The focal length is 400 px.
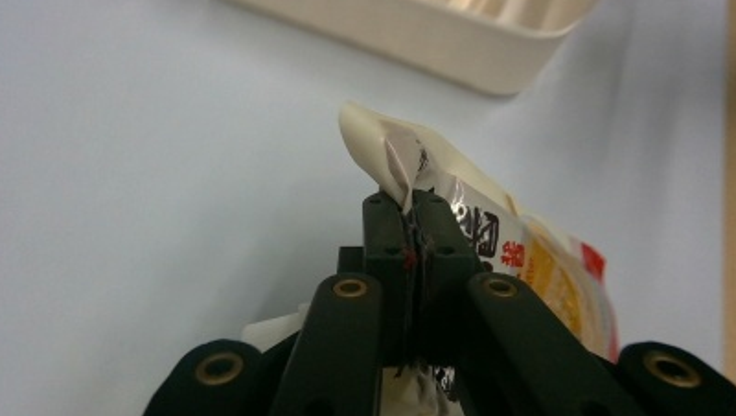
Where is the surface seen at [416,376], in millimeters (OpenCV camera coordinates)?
(11, 37, 86)

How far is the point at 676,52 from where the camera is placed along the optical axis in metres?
0.268

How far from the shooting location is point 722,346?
0.575 feet

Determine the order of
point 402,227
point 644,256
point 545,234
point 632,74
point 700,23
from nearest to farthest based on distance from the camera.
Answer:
point 402,227
point 545,234
point 644,256
point 632,74
point 700,23

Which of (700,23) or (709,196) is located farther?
(700,23)

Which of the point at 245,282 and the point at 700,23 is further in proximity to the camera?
the point at 700,23

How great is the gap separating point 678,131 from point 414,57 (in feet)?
0.527

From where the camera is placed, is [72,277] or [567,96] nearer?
[72,277]

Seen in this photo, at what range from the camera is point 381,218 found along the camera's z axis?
0.096 m

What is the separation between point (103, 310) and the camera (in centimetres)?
16.2

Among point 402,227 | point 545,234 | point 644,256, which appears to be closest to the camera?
point 402,227

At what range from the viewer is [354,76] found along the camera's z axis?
0.770 ft

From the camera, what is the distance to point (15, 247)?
0.172m

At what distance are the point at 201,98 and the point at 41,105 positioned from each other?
8.2 centimetres

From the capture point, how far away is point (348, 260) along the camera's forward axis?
0.298ft

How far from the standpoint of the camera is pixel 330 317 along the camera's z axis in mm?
65

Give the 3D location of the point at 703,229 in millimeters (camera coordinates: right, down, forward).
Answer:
(171, 11, 203)

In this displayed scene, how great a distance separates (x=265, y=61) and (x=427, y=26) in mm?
96

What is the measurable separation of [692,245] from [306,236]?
19.1 centimetres

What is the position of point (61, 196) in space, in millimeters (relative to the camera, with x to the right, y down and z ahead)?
(-144, -6, 185)

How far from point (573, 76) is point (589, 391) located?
24.5 cm

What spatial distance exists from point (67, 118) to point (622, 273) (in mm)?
288

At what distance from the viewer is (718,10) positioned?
0.294 metres
